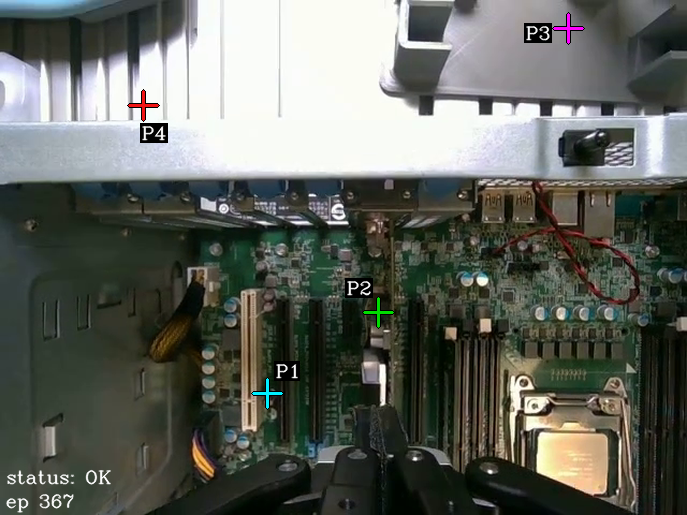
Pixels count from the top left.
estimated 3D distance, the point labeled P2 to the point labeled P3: 227 mm
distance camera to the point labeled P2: 204 mm
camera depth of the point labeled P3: 269 mm
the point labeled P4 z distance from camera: 287 mm
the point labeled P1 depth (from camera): 264 mm
